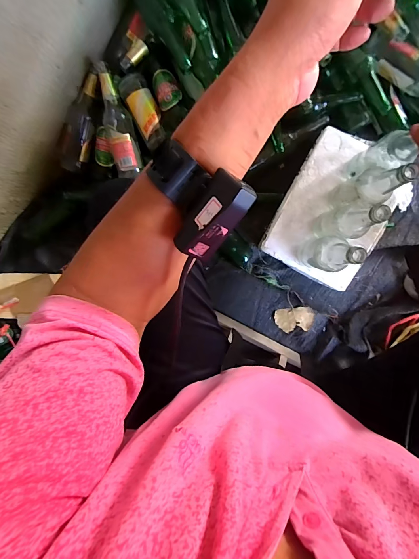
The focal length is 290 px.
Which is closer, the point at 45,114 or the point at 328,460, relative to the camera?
the point at 328,460

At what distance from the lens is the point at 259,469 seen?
244 millimetres

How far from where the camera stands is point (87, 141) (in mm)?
758

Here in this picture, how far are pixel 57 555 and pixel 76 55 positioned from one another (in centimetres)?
84.0

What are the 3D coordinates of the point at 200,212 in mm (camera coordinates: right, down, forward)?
(-6, -50, 218)

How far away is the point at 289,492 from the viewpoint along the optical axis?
223mm

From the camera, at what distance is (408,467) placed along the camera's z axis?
9.62 inches

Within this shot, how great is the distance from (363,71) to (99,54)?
60.8 centimetres

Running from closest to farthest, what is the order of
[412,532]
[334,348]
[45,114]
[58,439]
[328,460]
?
1. [58,439]
2. [412,532]
3. [328,460]
4. [45,114]
5. [334,348]

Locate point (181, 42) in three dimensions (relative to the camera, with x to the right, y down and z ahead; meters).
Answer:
(-0.059, -0.498, 0.619)

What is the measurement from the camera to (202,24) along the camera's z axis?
0.543 meters

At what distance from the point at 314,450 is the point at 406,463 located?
7.4 cm

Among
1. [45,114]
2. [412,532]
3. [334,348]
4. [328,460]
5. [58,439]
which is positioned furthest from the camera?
[334,348]

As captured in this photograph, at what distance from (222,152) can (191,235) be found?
0.068m

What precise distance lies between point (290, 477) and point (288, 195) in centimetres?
58.8

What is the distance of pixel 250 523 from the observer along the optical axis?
0.200 m

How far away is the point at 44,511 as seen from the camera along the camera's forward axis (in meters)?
0.159

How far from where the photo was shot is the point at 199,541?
174 millimetres

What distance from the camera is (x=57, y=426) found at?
0.185 meters

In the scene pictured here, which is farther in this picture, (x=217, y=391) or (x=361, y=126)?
(x=361, y=126)

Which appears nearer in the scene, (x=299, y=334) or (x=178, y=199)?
(x=178, y=199)

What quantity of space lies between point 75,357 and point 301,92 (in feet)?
0.893

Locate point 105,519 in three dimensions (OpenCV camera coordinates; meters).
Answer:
(-0.062, 0.143, 0.175)
